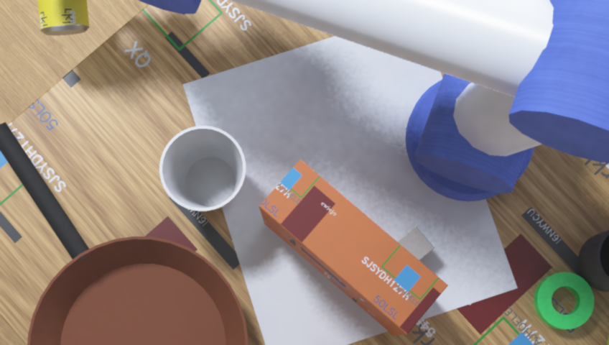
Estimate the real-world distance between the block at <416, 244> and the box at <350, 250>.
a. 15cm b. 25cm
a
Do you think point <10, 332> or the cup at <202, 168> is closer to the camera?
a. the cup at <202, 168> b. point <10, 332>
a
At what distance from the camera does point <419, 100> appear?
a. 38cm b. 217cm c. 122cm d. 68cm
c
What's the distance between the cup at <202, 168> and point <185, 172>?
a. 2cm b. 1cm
a
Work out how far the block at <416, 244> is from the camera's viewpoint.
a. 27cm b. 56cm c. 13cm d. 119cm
d
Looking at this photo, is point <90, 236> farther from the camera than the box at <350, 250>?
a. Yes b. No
a
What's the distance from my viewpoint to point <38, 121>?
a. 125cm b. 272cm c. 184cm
a
